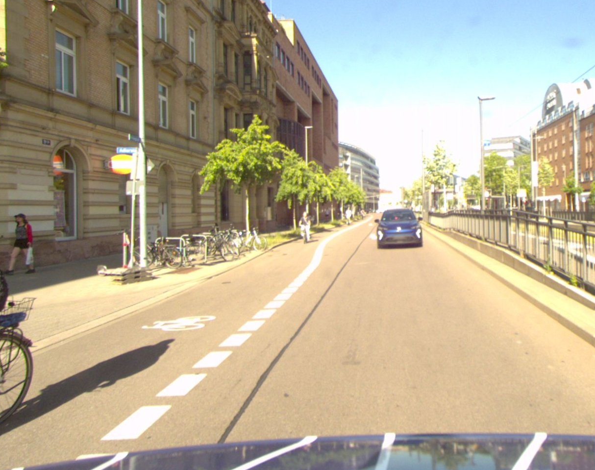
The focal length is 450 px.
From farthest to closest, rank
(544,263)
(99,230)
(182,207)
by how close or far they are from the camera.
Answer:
(182,207) → (99,230) → (544,263)

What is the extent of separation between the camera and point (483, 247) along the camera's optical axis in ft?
39.6

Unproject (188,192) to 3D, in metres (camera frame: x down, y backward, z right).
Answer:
(-2.13, -23.73, -5.06)

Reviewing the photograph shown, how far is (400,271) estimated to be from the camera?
1150 cm

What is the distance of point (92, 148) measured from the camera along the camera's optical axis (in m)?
16.9

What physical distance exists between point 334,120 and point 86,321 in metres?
69.7

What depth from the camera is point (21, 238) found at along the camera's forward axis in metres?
13.2

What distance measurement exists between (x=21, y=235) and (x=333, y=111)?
62627mm

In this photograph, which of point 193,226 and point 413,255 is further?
point 193,226

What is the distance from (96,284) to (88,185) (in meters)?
5.93

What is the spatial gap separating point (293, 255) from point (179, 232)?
691 centimetres

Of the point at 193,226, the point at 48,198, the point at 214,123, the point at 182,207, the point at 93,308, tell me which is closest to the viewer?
the point at 93,308

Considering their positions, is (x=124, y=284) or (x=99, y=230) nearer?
(x=124, y=284)

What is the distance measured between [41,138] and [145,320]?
9.17 m

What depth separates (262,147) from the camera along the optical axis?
853 inches

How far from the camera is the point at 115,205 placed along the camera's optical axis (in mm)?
18182

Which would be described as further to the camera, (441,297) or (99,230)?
(99,230)

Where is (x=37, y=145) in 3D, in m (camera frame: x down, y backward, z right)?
(-2.63, -14.70, -7.24)

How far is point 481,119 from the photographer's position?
13.3 m

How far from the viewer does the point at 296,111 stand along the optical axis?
46.8 meters

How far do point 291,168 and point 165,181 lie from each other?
10421 mm

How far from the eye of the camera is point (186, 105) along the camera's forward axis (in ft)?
77.1

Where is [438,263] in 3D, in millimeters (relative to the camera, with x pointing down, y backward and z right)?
(860, -12443, 4143)
